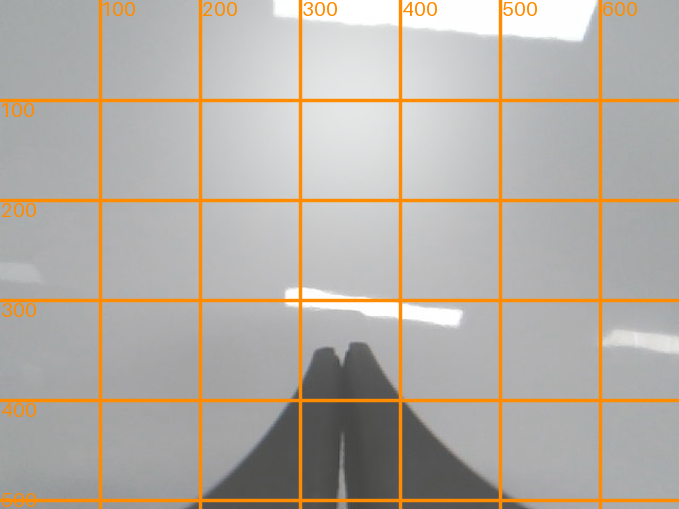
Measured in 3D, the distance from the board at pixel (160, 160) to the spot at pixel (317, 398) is 0.148 m.
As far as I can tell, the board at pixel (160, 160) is 0.206 m from the camera.
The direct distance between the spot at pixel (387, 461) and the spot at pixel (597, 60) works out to 0.188 m.
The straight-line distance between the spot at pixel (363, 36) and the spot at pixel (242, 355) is 0.136 m.
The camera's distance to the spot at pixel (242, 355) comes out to 0.204 m.
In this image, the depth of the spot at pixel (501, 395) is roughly 0.200 m.
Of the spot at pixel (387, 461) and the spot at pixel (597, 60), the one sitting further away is the spot at pixel (597, 60).
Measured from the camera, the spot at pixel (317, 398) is 0.089 m away.
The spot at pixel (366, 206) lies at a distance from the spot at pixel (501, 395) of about 0.089 m.
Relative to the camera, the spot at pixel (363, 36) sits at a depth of 0.211 m.
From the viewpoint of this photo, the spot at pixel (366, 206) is 0.203 m away.
